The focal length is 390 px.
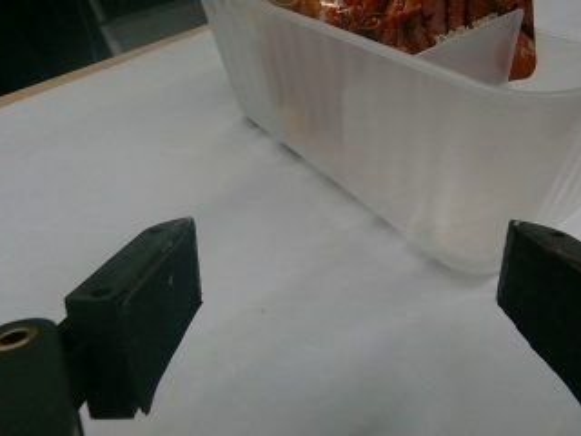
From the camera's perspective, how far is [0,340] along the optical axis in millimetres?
62

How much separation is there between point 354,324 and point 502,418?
0.205ft

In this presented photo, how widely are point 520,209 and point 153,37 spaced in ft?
5.552

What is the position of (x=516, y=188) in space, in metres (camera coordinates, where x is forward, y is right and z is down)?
(0.126, 0.075, -0.010)

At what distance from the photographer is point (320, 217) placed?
21.6cm

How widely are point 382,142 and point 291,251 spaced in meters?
0.073

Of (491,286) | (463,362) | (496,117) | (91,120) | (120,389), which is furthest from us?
(91,120)

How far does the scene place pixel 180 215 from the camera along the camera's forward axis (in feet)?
0.768

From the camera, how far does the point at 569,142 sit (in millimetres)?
111

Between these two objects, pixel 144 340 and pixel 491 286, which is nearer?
pixel 144 340

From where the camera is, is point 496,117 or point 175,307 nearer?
point 175,307

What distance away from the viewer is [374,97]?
0.151 metres

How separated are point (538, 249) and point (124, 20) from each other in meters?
1.692

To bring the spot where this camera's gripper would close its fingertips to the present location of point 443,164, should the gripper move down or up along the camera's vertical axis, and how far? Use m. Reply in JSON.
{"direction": "up", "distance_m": 0.026}

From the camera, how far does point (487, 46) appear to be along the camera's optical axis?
0.209m

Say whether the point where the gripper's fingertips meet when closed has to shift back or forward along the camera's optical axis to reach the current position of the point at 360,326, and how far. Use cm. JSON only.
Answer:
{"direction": "forward", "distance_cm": 5.4}

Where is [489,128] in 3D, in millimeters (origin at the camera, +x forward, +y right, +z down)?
(116, 61, -27)

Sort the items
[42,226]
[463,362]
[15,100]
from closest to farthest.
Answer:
[463,362]
[42,226]
[15,100]

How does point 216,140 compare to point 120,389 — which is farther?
point 216,140

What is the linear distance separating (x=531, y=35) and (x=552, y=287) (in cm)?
19.7

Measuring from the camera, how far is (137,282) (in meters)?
0.070

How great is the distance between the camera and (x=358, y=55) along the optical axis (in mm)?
145

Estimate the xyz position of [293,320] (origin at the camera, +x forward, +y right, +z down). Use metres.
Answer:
(0.173, 0.001, 0.045)

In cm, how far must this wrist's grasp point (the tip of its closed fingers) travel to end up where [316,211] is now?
10.7

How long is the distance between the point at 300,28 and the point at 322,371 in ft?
0.468

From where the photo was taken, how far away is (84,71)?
1.375ft

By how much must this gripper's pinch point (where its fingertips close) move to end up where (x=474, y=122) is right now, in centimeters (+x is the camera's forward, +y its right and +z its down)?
(0.7, 4.1, -3.6)
